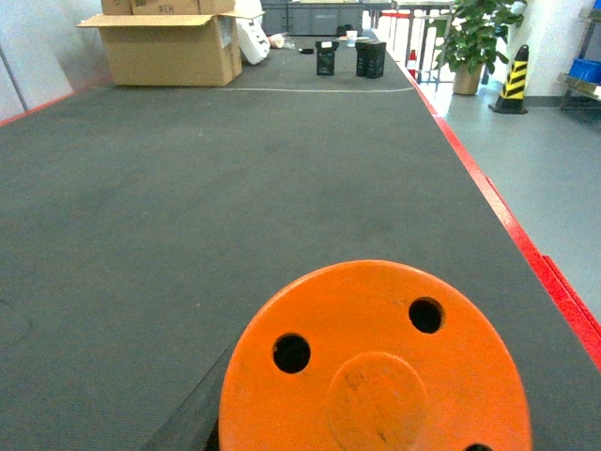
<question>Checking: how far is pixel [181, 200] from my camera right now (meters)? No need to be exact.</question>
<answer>0.69 metres</answer>
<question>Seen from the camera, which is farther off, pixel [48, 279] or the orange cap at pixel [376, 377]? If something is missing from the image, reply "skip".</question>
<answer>pixel [48, 279]</answer>
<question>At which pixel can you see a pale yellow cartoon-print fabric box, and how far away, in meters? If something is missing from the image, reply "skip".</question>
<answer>skip</answer>
